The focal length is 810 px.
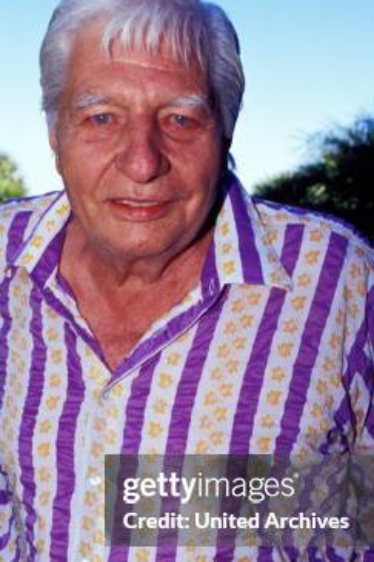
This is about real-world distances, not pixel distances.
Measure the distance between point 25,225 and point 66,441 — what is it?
1.66ft

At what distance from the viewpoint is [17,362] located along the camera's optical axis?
155cm

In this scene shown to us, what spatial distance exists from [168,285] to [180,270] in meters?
0.04

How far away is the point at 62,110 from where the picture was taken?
1.49 meters

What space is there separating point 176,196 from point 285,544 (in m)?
0.63

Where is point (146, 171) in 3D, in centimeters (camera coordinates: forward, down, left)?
(138, -18, 7)

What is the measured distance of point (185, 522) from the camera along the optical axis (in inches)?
54.5

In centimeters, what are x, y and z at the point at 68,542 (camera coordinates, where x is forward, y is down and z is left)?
(142, 47, 21)

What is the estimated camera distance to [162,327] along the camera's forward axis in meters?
1.42

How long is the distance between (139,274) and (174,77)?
13.9 inches

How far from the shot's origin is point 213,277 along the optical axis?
144 centimetres

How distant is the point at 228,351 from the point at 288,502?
29 centimetres

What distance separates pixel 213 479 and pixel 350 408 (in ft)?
0.91

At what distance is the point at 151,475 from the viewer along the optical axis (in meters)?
1.40

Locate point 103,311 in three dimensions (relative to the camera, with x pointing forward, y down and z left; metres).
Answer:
(1.55, 0.06, 0.16)

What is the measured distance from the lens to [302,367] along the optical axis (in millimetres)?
1374

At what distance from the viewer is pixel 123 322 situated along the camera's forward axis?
5.00 ft

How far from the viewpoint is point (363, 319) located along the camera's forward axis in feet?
4.56
